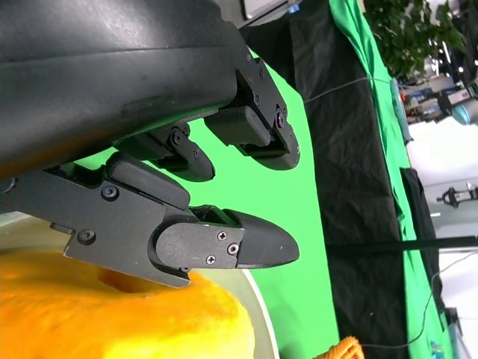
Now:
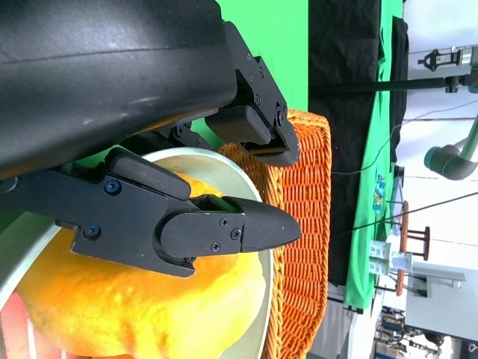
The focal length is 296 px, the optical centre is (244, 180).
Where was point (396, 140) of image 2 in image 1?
[438, 286]
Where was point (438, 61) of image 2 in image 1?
[457, 199]
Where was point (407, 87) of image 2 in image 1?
[437, 246]
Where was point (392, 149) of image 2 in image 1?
[437, 299]
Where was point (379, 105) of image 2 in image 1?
[410, 262]
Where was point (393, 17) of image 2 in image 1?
[401, 168]
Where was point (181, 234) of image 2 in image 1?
moved
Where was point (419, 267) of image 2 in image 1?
out of view
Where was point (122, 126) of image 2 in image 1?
on the gripper
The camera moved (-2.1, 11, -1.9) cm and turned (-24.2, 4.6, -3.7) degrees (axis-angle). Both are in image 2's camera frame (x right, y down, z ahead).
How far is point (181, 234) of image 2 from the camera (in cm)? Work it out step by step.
Match in image 1: it moved, so can't triangulate
Depth by eye ≈ 9.5 cm
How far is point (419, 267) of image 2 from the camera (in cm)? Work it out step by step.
Match in image 1: out of view, so can't triangulate
Depth by eye ≈ 138.0 cm
